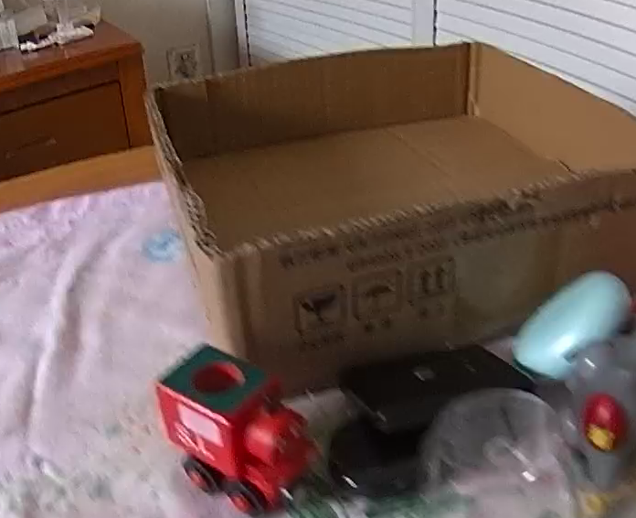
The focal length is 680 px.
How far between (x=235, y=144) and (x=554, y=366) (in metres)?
0.292

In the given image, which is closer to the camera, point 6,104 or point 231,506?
point 231,506

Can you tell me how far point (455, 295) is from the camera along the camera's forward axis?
0.288 m

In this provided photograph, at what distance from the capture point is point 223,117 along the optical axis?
1.536ft

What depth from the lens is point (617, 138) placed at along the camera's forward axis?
369 mm

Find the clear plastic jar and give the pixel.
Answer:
(501, 497)

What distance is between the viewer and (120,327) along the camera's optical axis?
335 mm

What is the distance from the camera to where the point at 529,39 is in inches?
30.07

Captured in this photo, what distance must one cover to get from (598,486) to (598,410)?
0.102 feet

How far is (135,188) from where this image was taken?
0.468 meters

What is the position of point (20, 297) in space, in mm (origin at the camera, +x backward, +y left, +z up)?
(-365, 170, -18)

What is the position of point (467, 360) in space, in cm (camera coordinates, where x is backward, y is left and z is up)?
(-28.2, -6.3, -4.2)

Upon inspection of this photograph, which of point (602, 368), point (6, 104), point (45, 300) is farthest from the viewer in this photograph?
point (6, 104)

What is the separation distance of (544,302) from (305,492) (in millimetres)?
146

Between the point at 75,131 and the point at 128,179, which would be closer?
the point at 128,179

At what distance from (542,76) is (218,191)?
8.92 inches

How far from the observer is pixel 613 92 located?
67.5 centimetres

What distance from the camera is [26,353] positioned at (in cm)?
32.0
